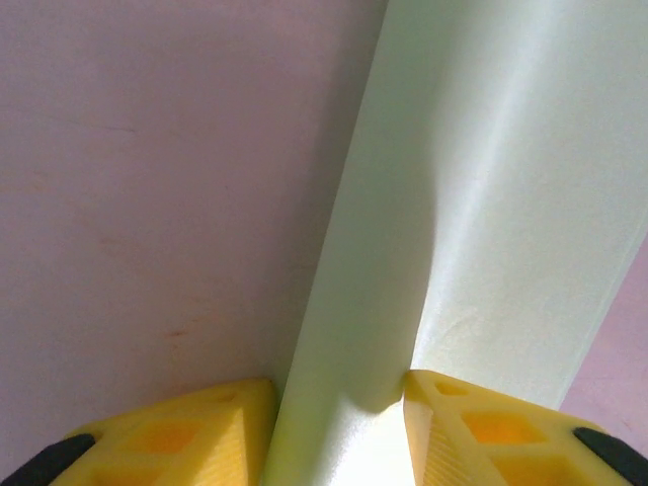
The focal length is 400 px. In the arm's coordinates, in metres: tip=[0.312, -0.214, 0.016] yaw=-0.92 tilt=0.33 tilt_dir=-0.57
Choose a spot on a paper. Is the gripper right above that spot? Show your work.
Paper: pixel (487, 203)
Spot straight below the gripper: (331, 390)
Gap right in the image ≈ 0.034 m
Gap up in the image ≈ 0.043 m
Image right, in the arm's axes = (cos(yaw), sin(yaw)) = (cos(-0.92), sin(-0.92)) = (0.606, -0.796)
Image up, in the arm's axes = (-sin(yaw), cos(yaw)) = (0.796, 0.606)
Move = gap right · image right + gap up · image up = 0.034 · (0.606, -0.796) + 0.043 · (0.796, 0.606) = (0.055, -0.001) m
New position = tip + move = (0.312, -0.214) + (0.055, -0.001) = (0.367, -0.215) m
Distance to move = √(0.055² + (-0.001)²) = 0.055 m
Lined up (within 0.02 m)? 0.055 ≥ 0.02, so no
